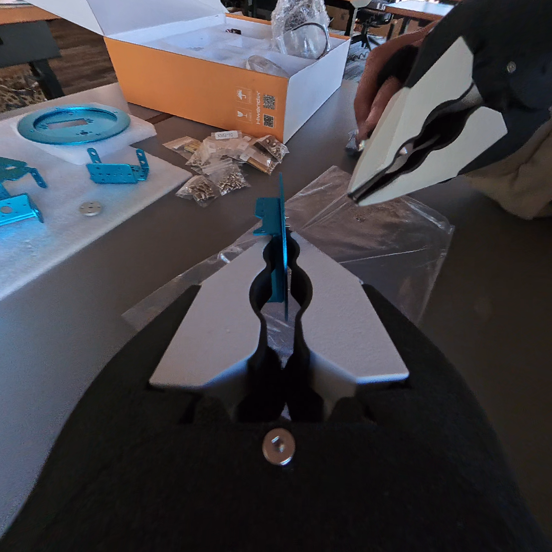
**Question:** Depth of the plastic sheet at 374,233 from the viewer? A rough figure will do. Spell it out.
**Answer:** Twenty-nine centimetres.

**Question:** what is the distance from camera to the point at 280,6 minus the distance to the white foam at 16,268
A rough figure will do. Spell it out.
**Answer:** Twenty-three centimetres.

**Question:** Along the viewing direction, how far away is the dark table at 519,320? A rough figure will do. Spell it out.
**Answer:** Twenty-three centimetres.

